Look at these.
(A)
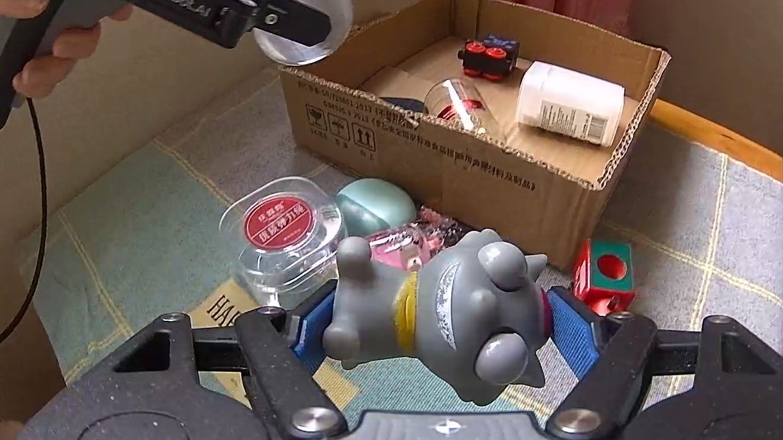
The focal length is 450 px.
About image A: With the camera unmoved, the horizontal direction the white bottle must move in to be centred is left.
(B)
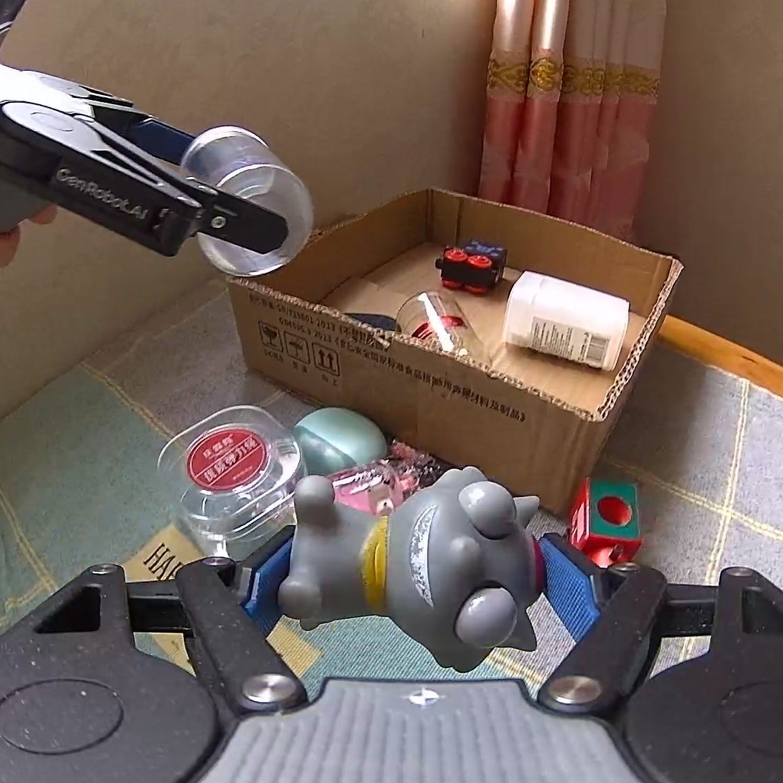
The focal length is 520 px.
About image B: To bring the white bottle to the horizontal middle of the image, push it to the left.
